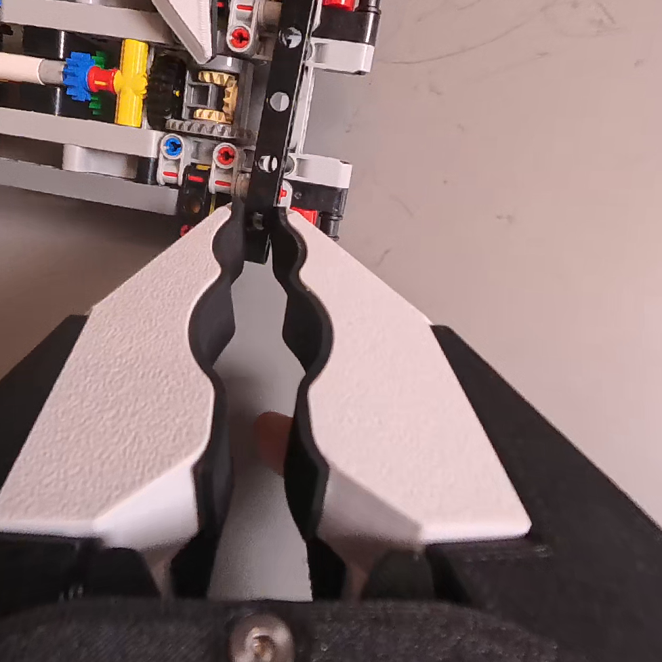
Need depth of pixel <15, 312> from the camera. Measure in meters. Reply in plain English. Relative to the camera, pixel <15, 312> sits at a depth of 0.191 m.
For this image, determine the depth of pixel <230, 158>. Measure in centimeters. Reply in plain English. Relative to the camera, pixel <230, 158> sits at a depth of 15.2 cm.
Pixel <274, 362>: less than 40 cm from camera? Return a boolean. true
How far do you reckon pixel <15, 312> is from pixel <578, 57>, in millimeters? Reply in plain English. Between pixel <15, 312> and pixel <578, 57>, the distance is 207 mm.
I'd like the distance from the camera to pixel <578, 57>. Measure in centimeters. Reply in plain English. The range from the camera to pixel <578, 57> is 16.4 cm.
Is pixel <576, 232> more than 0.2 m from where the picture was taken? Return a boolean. false
